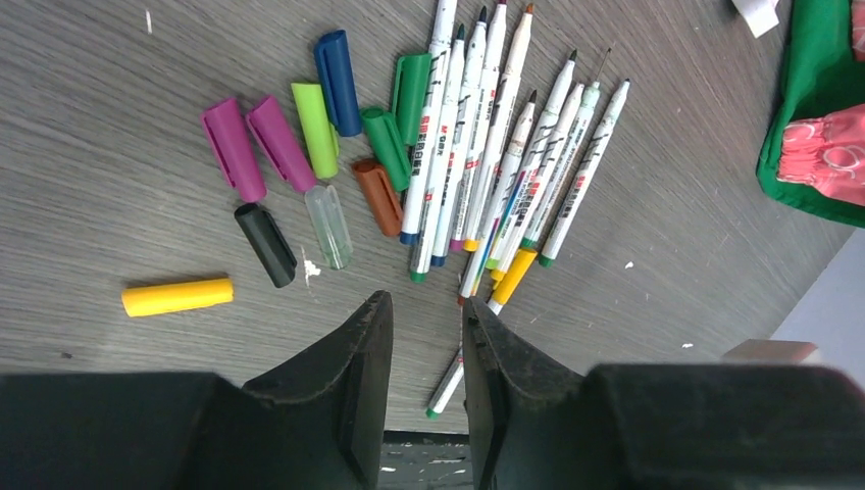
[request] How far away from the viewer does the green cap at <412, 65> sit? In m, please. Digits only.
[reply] 0.193
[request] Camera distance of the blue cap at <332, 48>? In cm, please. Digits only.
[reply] 17.2
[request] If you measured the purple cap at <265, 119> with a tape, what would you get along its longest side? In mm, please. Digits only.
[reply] 41
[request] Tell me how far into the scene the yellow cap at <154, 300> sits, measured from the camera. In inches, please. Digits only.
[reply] 7.2
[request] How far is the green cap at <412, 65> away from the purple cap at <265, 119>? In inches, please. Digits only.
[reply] 2.7
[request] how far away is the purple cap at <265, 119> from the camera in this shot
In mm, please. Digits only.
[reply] 171
